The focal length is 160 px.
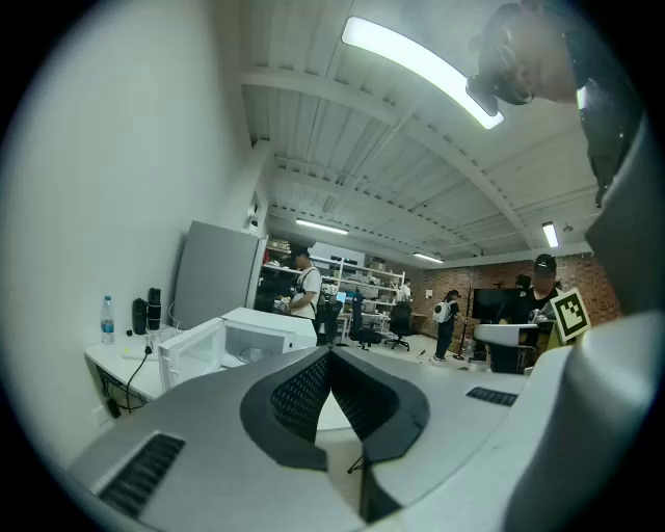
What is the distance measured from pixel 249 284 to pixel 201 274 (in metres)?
0.336

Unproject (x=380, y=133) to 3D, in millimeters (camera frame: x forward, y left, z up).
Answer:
(1371, -530, 1442)

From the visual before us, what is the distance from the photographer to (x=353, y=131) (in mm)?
1424

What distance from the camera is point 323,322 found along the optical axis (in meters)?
2.241

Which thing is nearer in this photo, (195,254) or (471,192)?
(195,254)

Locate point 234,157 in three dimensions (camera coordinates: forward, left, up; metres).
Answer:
(1.275, 1.008, 1.119)

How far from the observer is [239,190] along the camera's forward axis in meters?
1.510

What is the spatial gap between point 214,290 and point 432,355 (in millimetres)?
4099

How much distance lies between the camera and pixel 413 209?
2.718m

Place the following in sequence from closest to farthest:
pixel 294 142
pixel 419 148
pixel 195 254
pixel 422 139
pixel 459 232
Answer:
pixel 195 254 → pixel 422 139 → pixel 419 148 → pixel 294 142 → pixel 459 232

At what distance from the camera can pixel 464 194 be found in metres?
1.873

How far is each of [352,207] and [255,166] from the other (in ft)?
6.735

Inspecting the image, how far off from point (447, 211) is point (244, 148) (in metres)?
3.318

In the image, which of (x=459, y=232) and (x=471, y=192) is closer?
(x=471, y=192)

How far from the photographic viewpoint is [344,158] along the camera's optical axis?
1876 mm

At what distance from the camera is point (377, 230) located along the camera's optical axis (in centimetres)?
404.5

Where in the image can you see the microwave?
[244,337]

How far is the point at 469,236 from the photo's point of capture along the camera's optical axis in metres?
3.044
